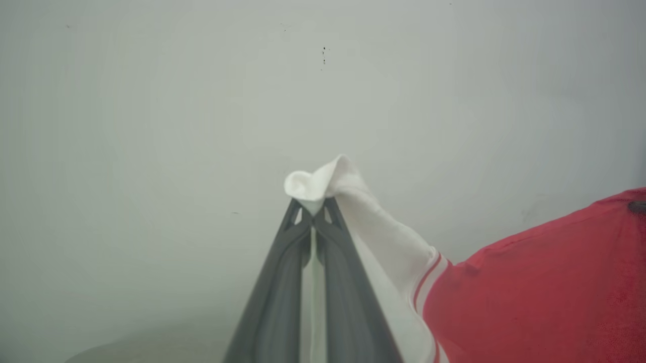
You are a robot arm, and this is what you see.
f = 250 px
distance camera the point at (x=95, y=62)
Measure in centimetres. 47.5 cm
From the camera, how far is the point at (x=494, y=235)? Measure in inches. 27.4 in
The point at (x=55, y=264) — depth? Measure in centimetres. 53.4 cm
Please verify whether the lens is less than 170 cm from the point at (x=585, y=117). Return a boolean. True
